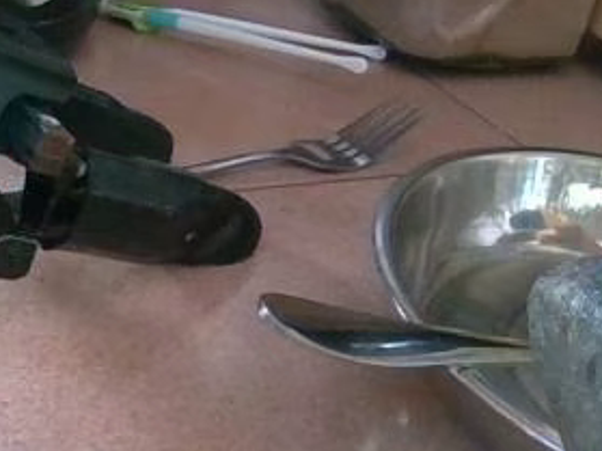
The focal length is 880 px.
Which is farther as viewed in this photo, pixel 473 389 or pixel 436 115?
pixel 436 115

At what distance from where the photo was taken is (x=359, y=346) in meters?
0.182

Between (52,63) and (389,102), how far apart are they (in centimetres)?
21.2

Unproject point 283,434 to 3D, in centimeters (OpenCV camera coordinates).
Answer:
(-0.4, 5.1, 20.8)

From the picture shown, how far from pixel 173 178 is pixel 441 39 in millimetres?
215

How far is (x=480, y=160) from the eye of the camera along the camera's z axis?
28.5 cm

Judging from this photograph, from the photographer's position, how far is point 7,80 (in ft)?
0.656

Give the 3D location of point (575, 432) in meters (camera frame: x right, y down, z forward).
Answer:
(0.028, 0.021, 0.091)

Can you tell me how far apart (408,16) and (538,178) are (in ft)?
0.506

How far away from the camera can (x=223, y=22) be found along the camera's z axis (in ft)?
1.406

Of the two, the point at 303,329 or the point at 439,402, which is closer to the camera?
the point at 303,329

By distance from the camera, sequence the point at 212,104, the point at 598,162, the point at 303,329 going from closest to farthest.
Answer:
the point at 303,329 < the point at 598,162 < the point at 212,104

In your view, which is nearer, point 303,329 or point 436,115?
point 303,329

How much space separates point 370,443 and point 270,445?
0.082 ft

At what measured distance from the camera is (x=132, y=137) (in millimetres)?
258

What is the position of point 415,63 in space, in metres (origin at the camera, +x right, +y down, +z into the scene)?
(0.056, -0.081, 0.441)

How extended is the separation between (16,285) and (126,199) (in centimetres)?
4.5

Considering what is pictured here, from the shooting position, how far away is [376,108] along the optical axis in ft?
1.270

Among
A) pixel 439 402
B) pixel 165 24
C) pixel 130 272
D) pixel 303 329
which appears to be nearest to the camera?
pixel 303 329

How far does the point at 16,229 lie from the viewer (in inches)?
8.23

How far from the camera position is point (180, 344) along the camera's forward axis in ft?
0.751

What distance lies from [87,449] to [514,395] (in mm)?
101

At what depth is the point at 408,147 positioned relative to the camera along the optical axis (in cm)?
35.9
